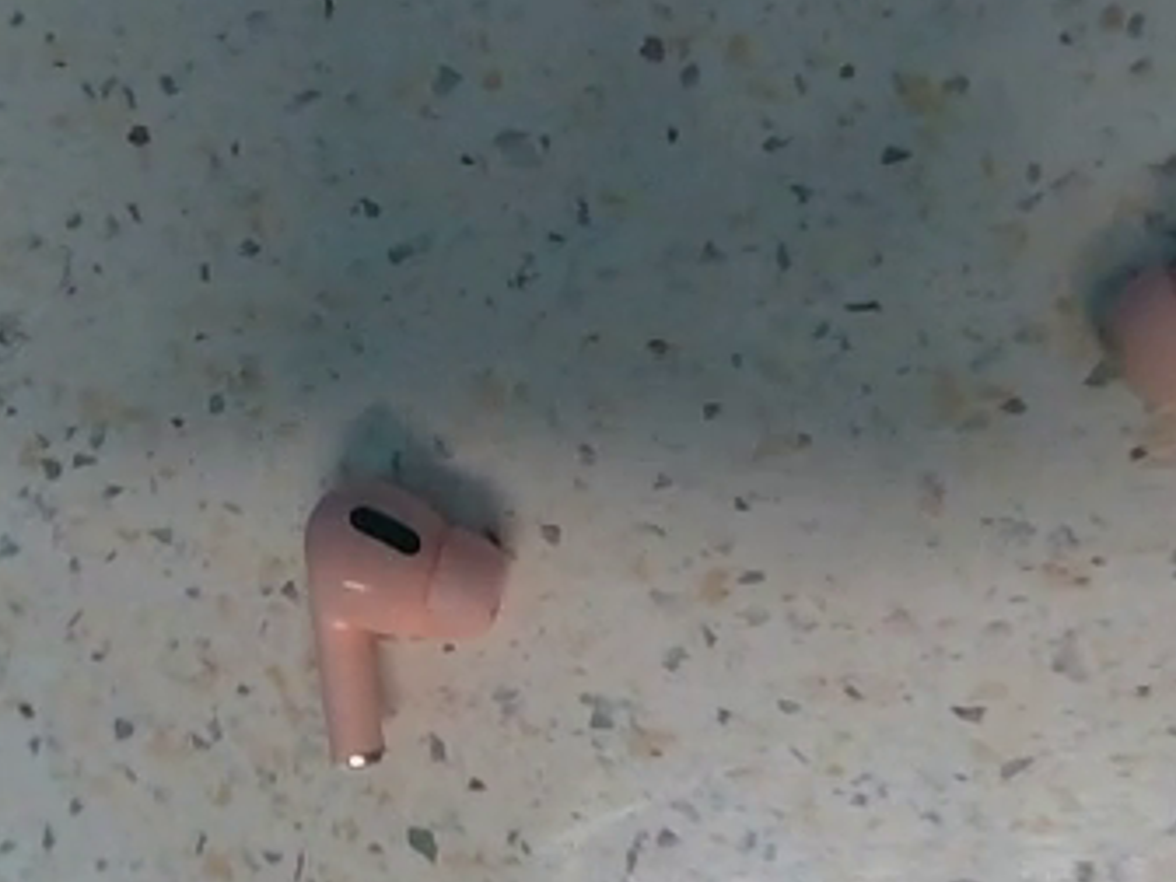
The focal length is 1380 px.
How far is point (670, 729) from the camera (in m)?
0.150
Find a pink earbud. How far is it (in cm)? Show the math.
Position in the image: (397, 572)
Edge pixels: (316, 624), (491, 624)
Apparent size = 491 - 316 = 175 px
Actual size ≈ 1.8 cm
Depth = focal length × actual size / apparent size = 1380 × 1.8 / 175 = 14.2 cm
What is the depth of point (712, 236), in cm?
14.0
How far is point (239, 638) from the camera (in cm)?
15.8
